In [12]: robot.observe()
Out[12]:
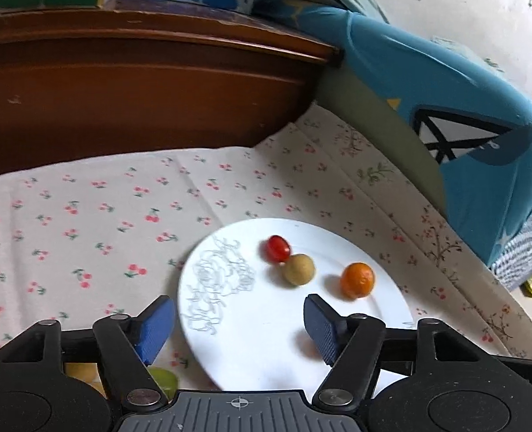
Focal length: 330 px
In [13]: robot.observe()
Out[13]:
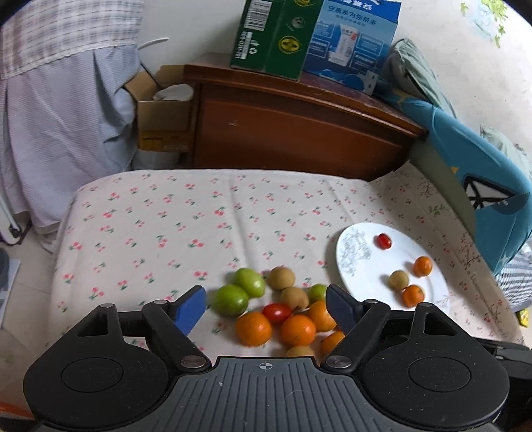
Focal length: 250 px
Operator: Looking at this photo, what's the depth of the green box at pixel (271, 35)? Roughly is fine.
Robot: 292 mm
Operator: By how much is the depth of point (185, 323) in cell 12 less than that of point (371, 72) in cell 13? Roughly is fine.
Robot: 301 mm
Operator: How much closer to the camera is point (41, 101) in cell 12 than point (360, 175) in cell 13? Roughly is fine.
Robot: 231 mm
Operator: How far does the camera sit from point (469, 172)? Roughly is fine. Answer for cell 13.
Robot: 326 mm
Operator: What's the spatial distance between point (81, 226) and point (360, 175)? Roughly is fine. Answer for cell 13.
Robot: 522 mm
